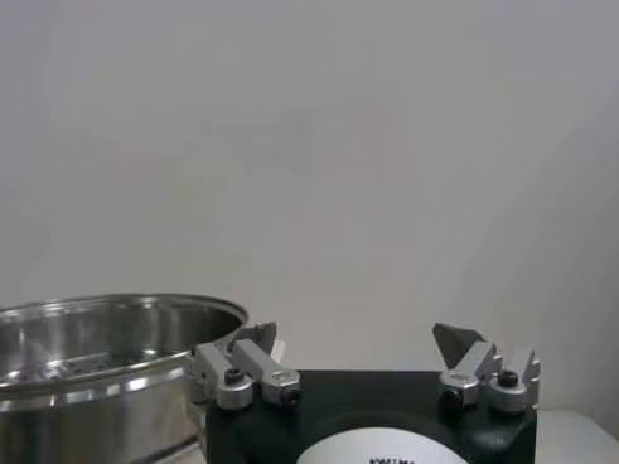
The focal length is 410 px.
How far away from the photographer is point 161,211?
61.5 centimetres

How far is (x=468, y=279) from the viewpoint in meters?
0.62

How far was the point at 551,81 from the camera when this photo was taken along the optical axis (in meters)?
0.59

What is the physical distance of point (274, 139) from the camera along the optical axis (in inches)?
23.63

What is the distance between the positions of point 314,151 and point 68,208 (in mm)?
363

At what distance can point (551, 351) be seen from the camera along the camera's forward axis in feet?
2.08

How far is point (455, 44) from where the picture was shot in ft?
1.92

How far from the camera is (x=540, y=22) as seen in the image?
22.93 inches

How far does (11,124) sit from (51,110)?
0.06 metres

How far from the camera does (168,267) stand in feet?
2.05

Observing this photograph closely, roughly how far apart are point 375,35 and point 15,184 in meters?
0.55

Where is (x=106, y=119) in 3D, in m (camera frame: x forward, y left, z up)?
(0.598, 0.284, 0.158)

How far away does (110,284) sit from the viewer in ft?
2.06

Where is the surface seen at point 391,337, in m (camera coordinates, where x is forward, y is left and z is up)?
(0.634, -0.128, -0.164)

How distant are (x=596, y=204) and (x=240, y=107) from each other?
0.57 meters

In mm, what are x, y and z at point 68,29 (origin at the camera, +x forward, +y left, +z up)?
(584, 328, 276)

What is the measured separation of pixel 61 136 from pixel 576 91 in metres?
0.76

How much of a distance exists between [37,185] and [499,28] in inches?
27.75
